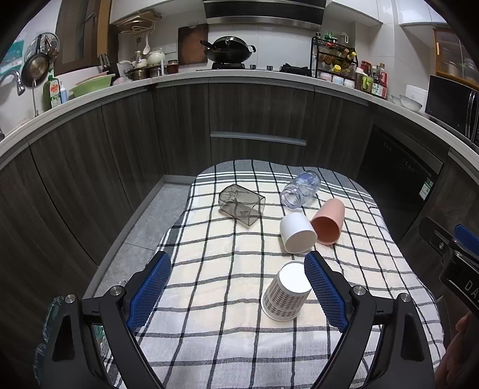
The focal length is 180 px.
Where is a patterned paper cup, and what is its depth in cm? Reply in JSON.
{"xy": [284, 294], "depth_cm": 21.5}
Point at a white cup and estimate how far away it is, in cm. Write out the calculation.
Location: (297, 233)
Endpoints: (281, 238), (312, 227)
Apparent span = √((312 - 281)² + (238 - 227)²) = 33 px
Real span ≈ 6.4 cm
Depth = focal length · real span / apparent span = 180 · 6.4 / 33 = 34.9 cm
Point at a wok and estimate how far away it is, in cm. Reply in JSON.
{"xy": [228, 49], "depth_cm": 86.2}
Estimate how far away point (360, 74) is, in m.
0.856
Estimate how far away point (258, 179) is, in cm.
58.2
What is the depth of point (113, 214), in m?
0.812
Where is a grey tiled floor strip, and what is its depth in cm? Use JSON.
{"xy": [147, 227], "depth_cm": 105.3}
